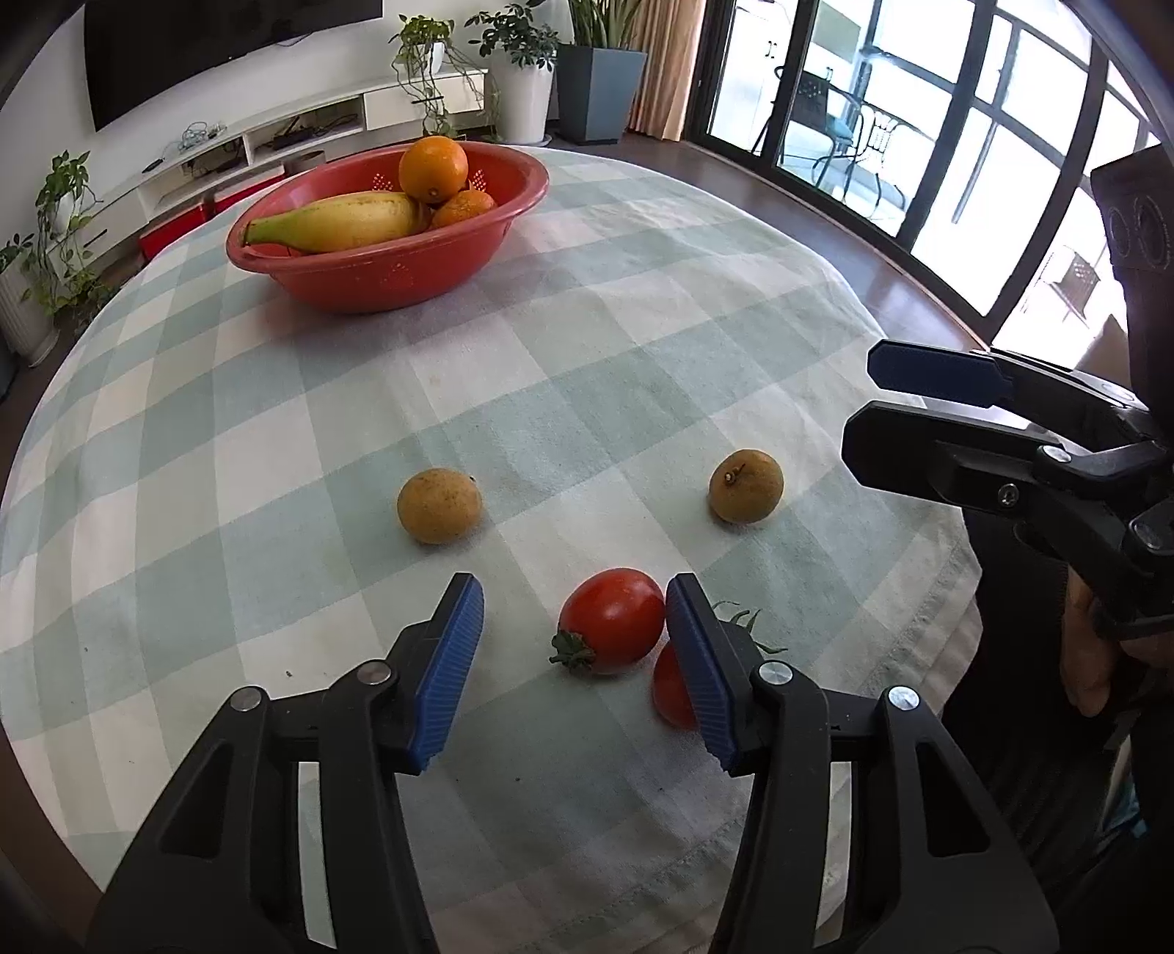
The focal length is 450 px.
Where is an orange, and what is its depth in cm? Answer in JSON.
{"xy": [434, 170], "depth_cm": 18.8}
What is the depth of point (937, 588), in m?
0.141
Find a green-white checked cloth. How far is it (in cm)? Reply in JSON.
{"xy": [202, 534], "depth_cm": 14.0}
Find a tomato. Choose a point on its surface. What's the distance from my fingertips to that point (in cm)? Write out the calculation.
Where the fingertips would meet: at (572, 588), depth ≈ 13.1 cm
Tomato: at (613, 621), depth ≈ 11.5 cm
Forward = object depth - fingertip depth = 11.5 - 13.1 = -1.6 cm
Right of the fingertips ≈ 1.1 cm
Down from the fingertips ≈ 0.5 cm
Straight-line distance = √(forward² + right² + down²) = √((-1.6)² + 1.1² + 0.5²) = 2.0 cm
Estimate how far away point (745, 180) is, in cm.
179.9
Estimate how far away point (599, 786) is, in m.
0.109
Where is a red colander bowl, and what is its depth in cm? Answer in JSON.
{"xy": [409, 269], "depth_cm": 18.9}
